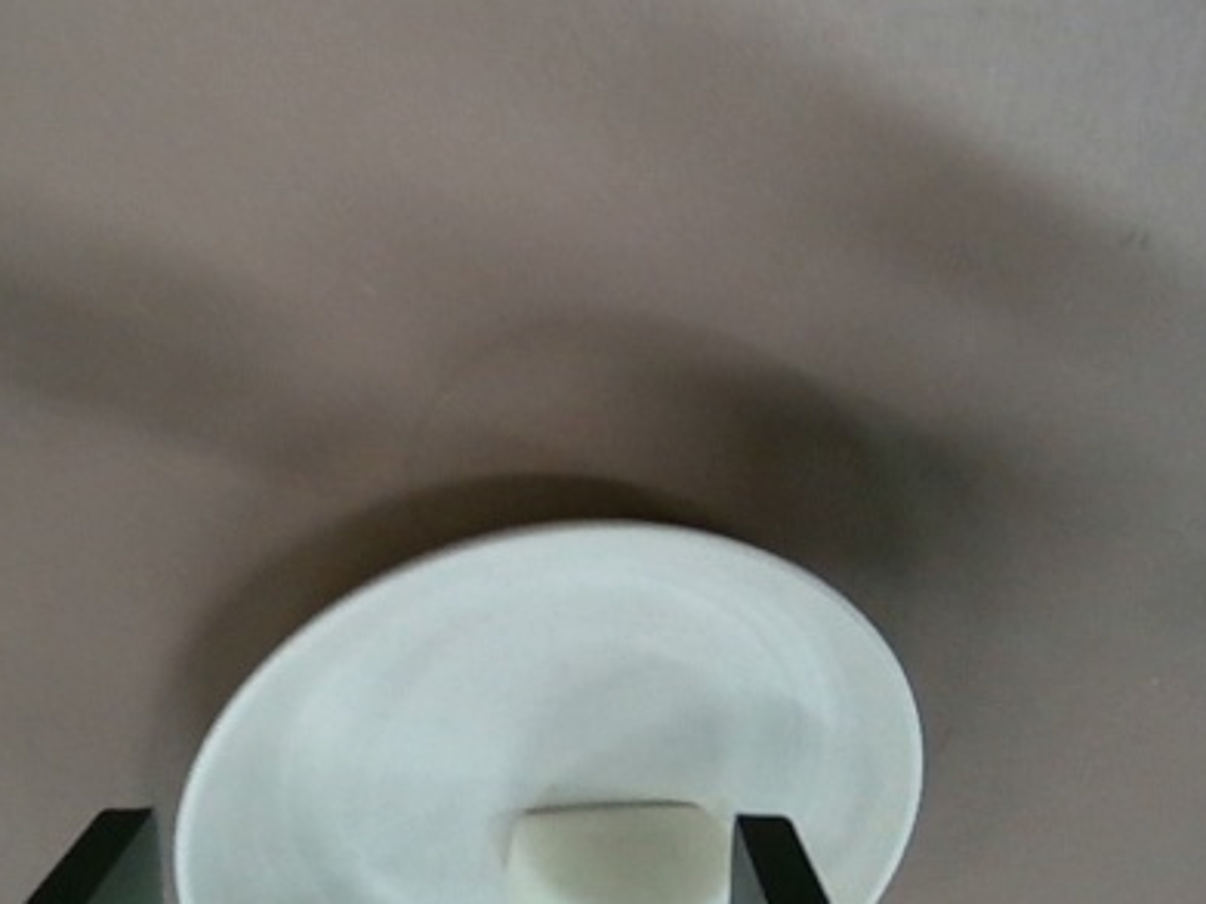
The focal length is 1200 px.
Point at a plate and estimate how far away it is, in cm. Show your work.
Position in the image: (547, 667)
Edges: (180, 901), (913, 718)
Size in the image = sqrt((913 - 180)^2 + (901 - 718)^2) = 755 px
True size ≈ 19.6 cm
Depth = focal length * true size / size in the image = 1200 * 19.6 / 755 = 31.2 cm
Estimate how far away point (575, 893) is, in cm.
32.6
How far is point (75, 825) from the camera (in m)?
0.32
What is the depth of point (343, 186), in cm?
25.1
